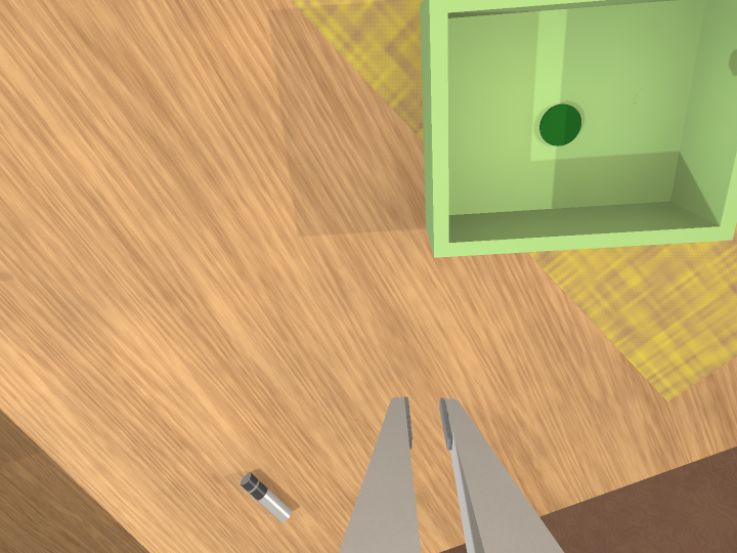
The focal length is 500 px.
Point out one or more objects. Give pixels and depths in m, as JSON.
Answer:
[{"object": "coin", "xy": [560, 125], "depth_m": 0.253}, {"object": "tray", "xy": [625, 141], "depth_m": 0.258}, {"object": "battery", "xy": [265, 497], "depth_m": 0.354}]

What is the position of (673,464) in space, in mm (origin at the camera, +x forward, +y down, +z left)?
(348, 130, -211)

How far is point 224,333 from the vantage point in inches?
12.26

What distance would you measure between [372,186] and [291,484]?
225 mm

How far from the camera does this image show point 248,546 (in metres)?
0.388

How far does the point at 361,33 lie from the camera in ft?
0.794

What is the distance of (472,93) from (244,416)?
0.802ft

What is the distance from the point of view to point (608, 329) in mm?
306

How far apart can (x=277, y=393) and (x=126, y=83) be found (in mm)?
200

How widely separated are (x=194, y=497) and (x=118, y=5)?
1.042 feet

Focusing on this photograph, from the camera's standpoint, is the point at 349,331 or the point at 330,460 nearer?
the point at 349,331

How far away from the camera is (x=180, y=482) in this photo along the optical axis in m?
0.363

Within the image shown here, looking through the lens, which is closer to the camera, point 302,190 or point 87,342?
point 302,190

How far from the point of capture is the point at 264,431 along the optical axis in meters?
0.342

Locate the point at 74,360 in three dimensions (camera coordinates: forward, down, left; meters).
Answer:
(0.322, 0.054, 0.188)

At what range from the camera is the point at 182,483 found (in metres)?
0.363

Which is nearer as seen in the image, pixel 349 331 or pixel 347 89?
pixel 347 89

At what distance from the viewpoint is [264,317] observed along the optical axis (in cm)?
30.7
